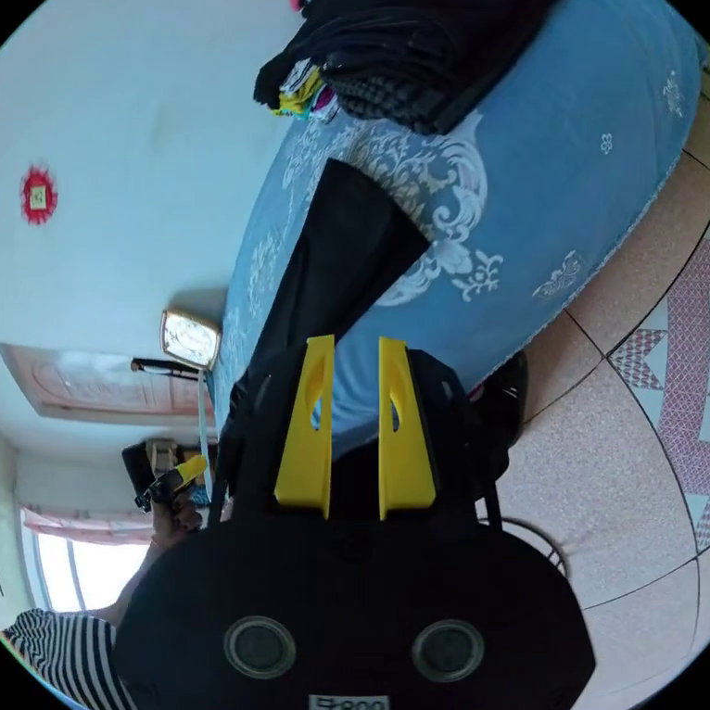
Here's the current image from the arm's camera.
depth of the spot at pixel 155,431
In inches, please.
Roughly 86.2 inches from the viewpoint.
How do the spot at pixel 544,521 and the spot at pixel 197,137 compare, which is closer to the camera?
The nearer one is the spot at pixel 544,521.
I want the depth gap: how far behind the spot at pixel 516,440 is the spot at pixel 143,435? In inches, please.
56.9 inches more distance.
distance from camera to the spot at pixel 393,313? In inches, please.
About 12.3 inches from the camera.
